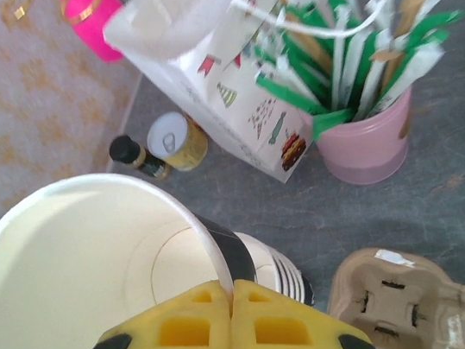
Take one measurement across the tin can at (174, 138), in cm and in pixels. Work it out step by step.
True size ~ 9.7 cm
Opposite edges: (152, 125), (204, 157)
Apparent size = sqrt((204 - 152)**2 + (157 - 125)**2) = 61 px
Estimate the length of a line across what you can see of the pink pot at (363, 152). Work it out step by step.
True size ~ 10.5 cm
Opposite edges: (328, 169), (408, 127)
Apparent size = sqrt((408 - 328)**2 + (169 - 127)**2) = 90 px
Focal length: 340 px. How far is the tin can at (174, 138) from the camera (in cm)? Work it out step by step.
Depth = focal length * true size / apparent size = 340 * 9.7 / 61 = 54.1 cm
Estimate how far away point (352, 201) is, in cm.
42.4
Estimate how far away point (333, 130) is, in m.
0.31
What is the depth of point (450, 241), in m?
0.36
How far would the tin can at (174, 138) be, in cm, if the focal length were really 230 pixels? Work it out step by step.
Depth = focal length * true size / apparent size = 230 * 9.7 / 61 = 36.6 cm
